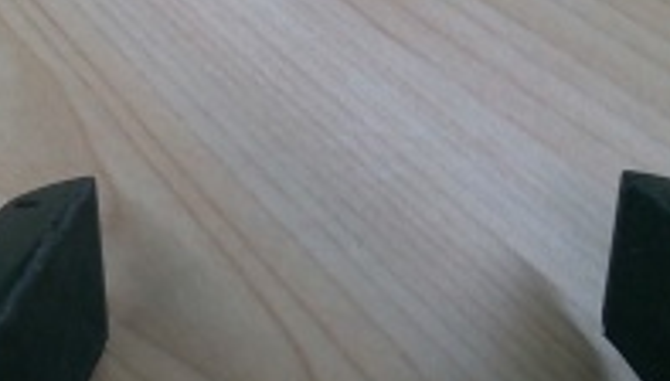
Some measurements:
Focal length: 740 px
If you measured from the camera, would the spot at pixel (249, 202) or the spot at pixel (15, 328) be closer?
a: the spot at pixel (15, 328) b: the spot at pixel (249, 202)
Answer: a
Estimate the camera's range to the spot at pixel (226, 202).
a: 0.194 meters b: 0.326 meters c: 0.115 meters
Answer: c
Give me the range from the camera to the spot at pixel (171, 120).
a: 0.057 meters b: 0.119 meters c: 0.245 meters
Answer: b
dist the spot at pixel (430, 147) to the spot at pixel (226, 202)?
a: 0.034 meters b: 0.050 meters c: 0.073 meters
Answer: a
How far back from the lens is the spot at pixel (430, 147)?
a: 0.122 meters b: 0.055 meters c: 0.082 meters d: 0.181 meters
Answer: a
